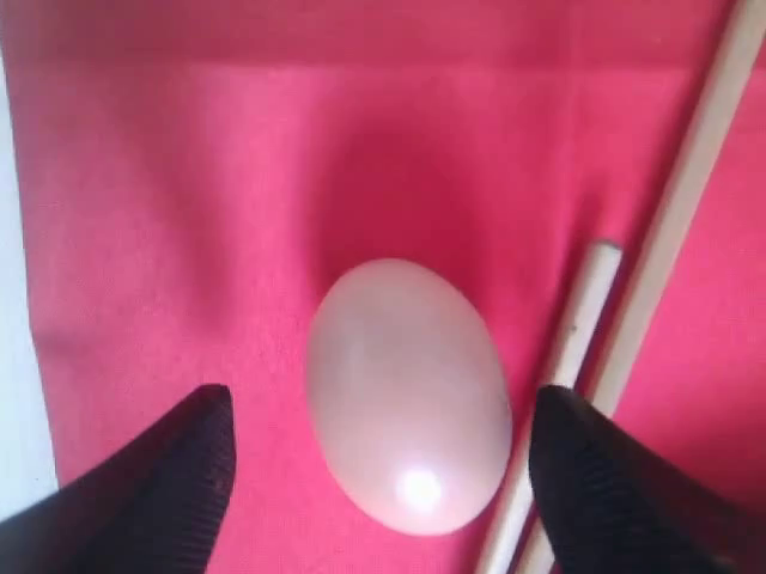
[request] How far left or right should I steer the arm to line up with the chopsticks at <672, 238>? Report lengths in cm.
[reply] Around 6.4 cm right.
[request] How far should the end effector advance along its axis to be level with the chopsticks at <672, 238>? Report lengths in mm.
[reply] 25 mm in the pointing direction.
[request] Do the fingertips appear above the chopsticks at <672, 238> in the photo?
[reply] No.
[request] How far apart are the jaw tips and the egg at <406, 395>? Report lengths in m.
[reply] Something like 0.013 m.
